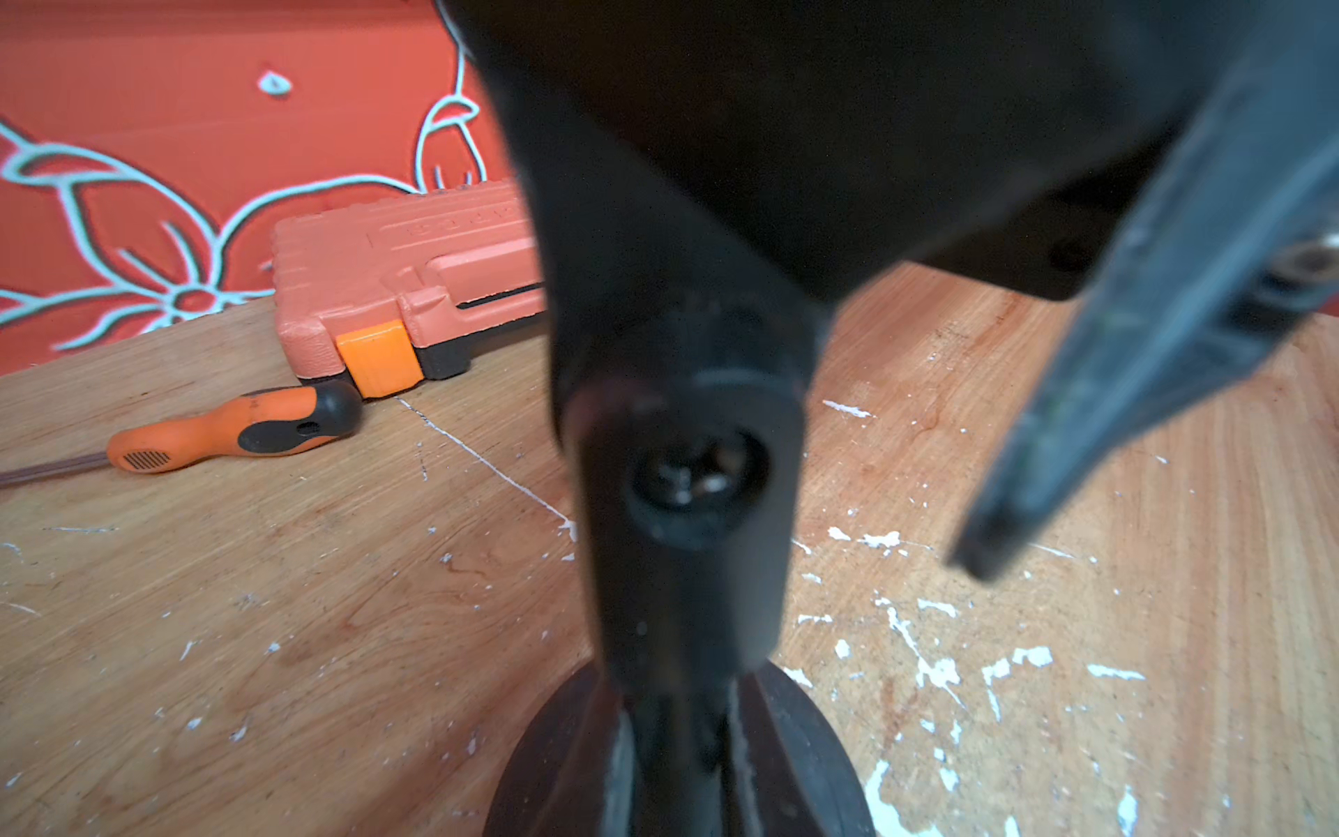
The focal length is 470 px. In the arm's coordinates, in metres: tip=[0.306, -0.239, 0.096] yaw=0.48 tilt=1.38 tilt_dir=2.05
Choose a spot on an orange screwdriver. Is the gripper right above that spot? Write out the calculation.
Orange screwdriver: at (272, 423)
Where the gripper would land: (681, 806)
Offset right in the image ≈ -0.207 m
Offset up in the image ≈ 0.141 m
Image right, in the arm's axes = (cos(yaw), sin(yaw)) = (cos(0.48), sin(0.48)) = (0.887, 0.462)
Image up, in the arm's axes = (-sin(yaw), cos(yaw)) = (-0.462, 0.887)
Move = offset right × image right + offset up × image up = -0.207 × (0.887, 0.462) + 0.141 × (-0.462, 0.887) = (-0.249, 0.029) m
New position = tip + move = (0.306, -0.239) + (-0.249, 0.029) = (0.057, -0.210) m
Length of the move = √((-0.249)² + 0.029²) = 0.251 m
Lined up (within 0.02 m)? 0.251 ≥ 0.02, so no
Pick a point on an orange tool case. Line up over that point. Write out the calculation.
Orange tool case: at (402, 277)
Where the gripper would land: (681, 806)
Offset right in the image ≈ -0.171 m
Offset up in the image ≈ 0.231 m
Image right, in the arm's axes = (cos(yaw), sin(yaw)) = (cos(0.48), sin(0.48)) = (0.887, 0.462)
Image up, in the arm's axes = (-sin(yaw), cos(yaw)) = (-0.462, 0.887)
Move = offset right × image right + offset up × image up = -0.171 × (0.887, 0.462) + 0.231 × (-0.462, 0.887) = (-0.258, 0.126) m
New position = tip + move = (0.306, -0.239) + (-0.258, 0.126) = (0.048, -0.113) m
Length of the move = √((-0.258)² + 0.126²) = 0.287 m
Lined up to begin with (within 0.02 m)? 0.287 ≥ 0.02, so no
